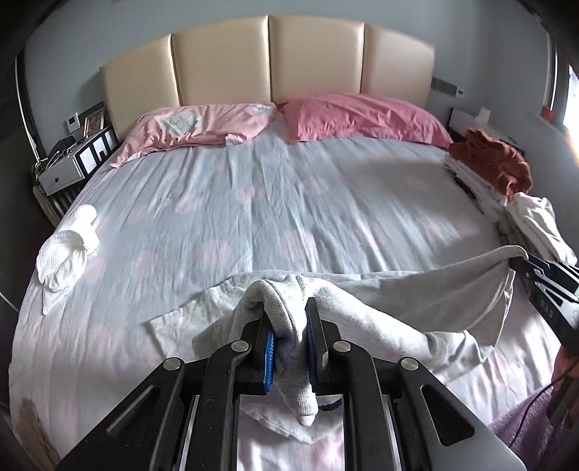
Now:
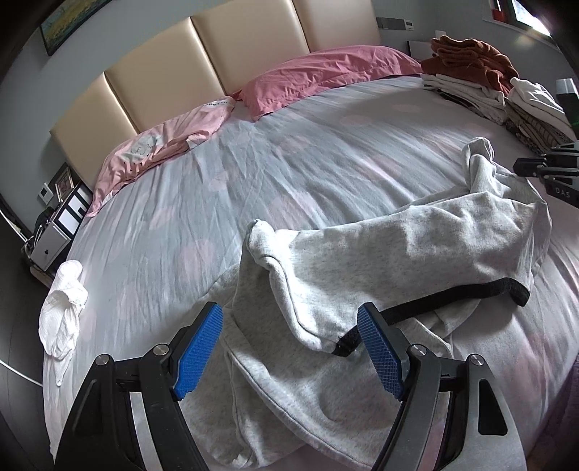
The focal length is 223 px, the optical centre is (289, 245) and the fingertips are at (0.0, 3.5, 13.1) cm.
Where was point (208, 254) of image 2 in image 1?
[225, 255]
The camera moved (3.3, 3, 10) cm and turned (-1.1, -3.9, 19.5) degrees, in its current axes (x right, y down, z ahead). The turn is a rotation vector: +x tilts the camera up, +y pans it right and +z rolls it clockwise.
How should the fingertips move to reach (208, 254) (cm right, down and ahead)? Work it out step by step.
In image 1: (225, 255)
Lens distortion: small
Corrected for the turn = (225, 255) rotated by (1.1, 3.9, -19.5) degrees = (247, 269)
Disparity in x = 247 − 208 = 39 px
Pixels from centre = 247 − 289 = -42 px
Depth = (focal length × move right − pixels from centre × move ahead) / disparity = (223 × 3.3 − (-42) × 10) / 39 = (735.9 − (-420)) / 39 = 1155.9 / 39 = 29.6 cm
Right of the camera ≈ -11.3 cm
Down from the camera ≈ 1.2 cm
From the fingertips = (right, down, depth) − fingertips = (-11.3, 1.2, 29.6) − (0.0, 3.5, 13.1) = (-11.3, -2.3, 16.5) cm
Between the fingers? no
